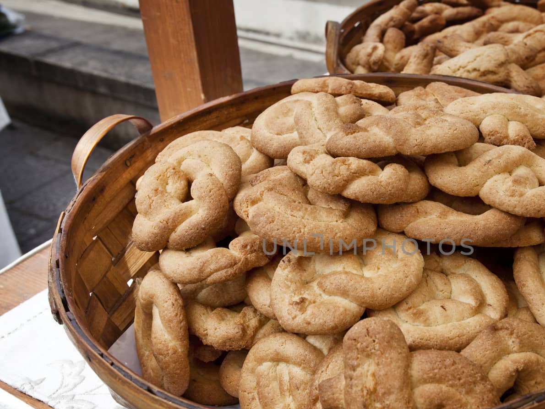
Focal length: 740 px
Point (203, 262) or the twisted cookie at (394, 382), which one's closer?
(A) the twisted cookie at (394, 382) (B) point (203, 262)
A
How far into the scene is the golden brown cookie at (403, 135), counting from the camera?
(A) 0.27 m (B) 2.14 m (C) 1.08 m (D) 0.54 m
D
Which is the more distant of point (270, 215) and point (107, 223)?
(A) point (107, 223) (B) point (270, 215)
A
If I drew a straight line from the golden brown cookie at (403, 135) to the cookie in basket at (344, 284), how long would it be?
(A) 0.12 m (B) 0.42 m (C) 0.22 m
A
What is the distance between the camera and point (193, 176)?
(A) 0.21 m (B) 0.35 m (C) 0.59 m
C
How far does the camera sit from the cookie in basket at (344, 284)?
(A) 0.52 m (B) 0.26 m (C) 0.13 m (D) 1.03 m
A
